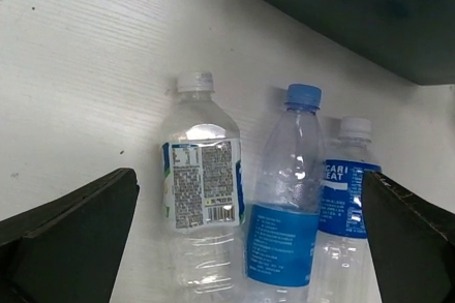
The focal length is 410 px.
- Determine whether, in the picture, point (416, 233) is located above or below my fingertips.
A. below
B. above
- A.
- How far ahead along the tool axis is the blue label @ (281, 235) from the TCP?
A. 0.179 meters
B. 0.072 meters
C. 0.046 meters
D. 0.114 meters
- B.
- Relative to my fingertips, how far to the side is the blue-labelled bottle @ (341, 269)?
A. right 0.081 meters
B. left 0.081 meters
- A.
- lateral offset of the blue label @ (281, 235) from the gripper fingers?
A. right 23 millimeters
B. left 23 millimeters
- A.
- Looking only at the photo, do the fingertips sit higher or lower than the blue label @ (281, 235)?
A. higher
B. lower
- A.
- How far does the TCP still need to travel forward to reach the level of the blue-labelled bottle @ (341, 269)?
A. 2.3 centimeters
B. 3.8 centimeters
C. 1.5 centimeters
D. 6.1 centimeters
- D.
